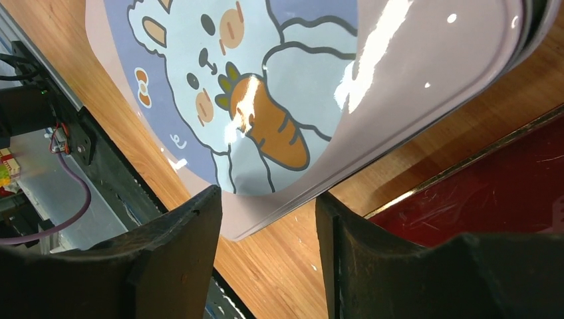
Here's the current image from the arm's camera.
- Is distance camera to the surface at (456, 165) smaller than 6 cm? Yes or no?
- No
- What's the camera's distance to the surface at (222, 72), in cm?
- I'd estimate 13.1 cm.
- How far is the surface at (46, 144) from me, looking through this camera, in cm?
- Depth: 52.0 cm.
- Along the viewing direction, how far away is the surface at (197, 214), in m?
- Depth: 0.106 m.
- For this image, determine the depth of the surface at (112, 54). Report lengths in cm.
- About 18.3 cm.
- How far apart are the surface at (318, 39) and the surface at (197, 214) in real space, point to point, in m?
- 0.076 m or so.
